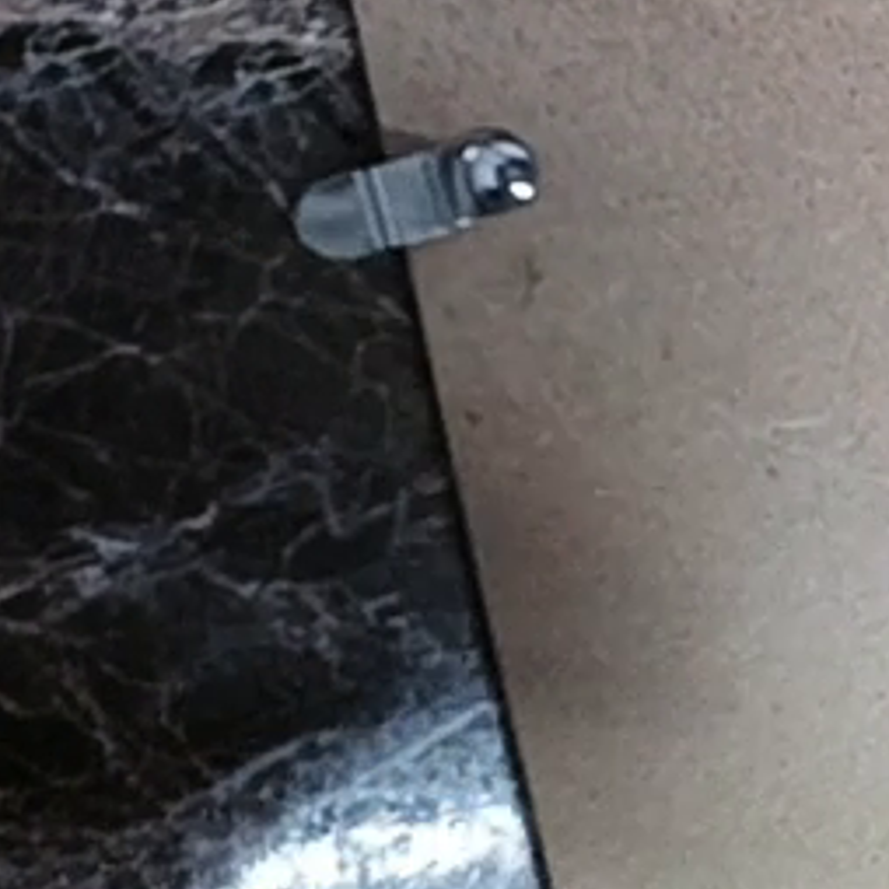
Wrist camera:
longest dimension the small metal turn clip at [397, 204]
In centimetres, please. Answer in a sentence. The span of the small metal turn clip at [397, 204] along its longest direction is 2.3 cm.
